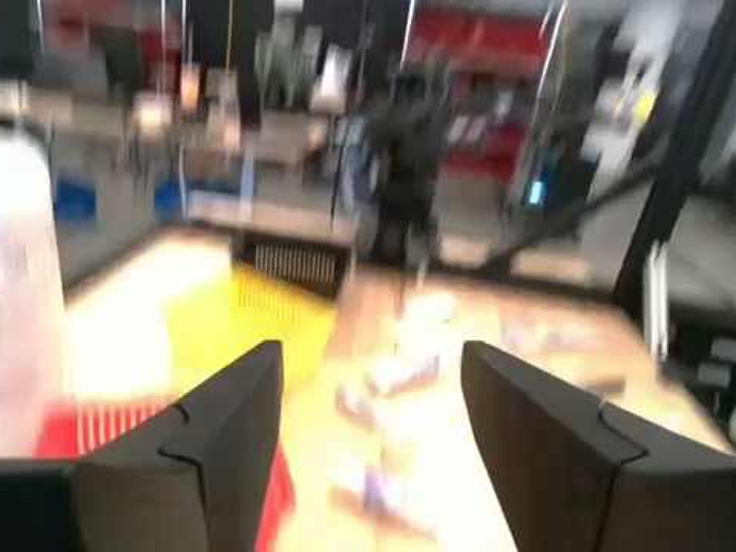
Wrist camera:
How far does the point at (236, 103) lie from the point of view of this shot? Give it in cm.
About 205.8 cm.
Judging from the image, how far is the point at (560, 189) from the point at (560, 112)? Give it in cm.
About 58.8 cm.
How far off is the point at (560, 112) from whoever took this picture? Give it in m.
About 3.965 m.
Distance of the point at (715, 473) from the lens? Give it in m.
About 0.047 m.
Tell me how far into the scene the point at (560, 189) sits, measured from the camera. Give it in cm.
About 405.1 cm.
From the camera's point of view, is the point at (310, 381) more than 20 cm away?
Yes.
